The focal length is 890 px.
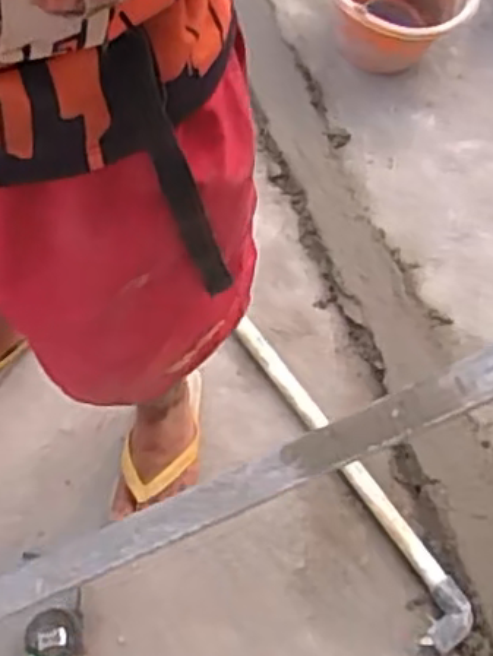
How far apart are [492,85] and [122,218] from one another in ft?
3.834

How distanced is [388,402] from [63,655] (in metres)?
0.645

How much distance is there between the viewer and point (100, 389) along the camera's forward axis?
84.3 centimetres

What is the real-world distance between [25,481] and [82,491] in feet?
0.273

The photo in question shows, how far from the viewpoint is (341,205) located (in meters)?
1.400

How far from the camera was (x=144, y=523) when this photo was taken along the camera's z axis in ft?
2.623

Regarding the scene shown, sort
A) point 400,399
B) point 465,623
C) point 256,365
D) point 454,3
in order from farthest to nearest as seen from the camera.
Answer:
point 454,3
point 256,365
point 465,623
point 400,399

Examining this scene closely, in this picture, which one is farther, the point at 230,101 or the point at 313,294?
the point at 313,294

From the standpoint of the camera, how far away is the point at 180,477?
122.7 cm

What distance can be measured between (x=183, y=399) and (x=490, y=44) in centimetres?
86.9

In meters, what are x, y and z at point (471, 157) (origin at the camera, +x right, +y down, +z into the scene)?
(0.356, -0.270, 1.396)

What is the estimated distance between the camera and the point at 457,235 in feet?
4.692

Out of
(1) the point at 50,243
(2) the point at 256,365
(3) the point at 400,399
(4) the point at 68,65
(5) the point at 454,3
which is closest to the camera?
(4) the point at 68,65

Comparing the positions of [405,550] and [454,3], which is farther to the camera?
[454,3]

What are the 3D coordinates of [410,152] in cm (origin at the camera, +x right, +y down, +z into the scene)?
(27.3, -29.2, 147.0)

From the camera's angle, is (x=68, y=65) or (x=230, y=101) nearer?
(x=68, y=65)

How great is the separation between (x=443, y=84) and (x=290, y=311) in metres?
0.524

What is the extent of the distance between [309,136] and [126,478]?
0.612 meters

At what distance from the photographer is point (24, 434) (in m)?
1.276

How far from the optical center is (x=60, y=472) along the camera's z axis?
4.097ft

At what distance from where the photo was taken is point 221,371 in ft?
4.339

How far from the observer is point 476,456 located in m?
1.270

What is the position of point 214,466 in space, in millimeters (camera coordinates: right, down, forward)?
(-45, 191, 1286)
